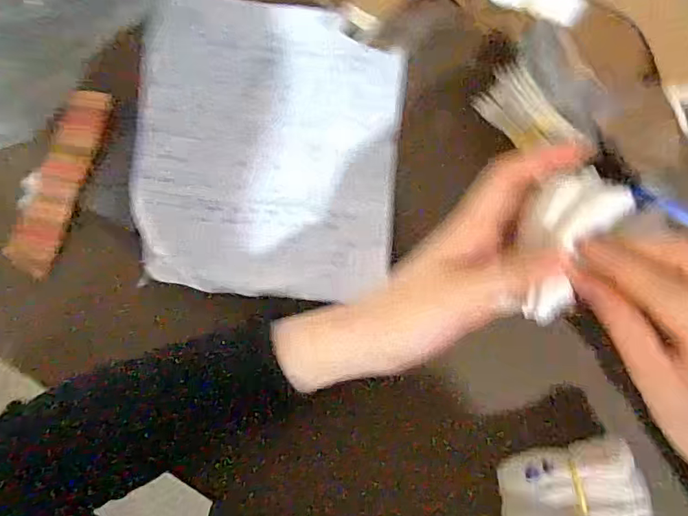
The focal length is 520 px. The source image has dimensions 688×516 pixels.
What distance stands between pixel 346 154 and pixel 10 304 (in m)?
0.249

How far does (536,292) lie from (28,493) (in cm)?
27.4

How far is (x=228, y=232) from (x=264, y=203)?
0.031 meters

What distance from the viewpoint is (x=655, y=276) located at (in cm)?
24.1

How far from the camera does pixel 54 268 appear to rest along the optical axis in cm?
36.9

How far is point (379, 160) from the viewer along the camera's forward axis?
35.3 centimetres

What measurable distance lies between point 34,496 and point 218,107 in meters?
0.249

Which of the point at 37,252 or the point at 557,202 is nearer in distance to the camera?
the point at 557,202

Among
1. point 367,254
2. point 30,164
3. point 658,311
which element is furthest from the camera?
point 30,164

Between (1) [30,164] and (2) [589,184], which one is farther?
(1) [30,164]

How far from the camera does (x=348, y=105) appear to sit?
14.00 inches

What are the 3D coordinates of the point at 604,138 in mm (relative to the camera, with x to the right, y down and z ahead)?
(164, -76, 327)

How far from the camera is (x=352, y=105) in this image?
0.355 metres

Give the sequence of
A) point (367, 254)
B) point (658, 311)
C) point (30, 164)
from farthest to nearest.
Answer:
point (30, 164) > point (367, 254) > point (658, 311)

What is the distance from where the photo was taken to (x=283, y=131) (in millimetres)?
357

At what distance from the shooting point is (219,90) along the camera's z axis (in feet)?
1.150

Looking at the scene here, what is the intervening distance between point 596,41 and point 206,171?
24.9cm

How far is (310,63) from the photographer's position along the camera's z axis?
1.165ft

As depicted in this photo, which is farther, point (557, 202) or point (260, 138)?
point (260, 138)

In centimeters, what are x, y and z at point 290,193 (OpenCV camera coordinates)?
(-3.6, -4.4, 35.2)

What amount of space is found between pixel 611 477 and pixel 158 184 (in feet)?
1.048

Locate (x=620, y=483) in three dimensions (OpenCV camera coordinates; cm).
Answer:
(14.9, 12.2, 28.6)

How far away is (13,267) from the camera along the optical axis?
35.9 cm
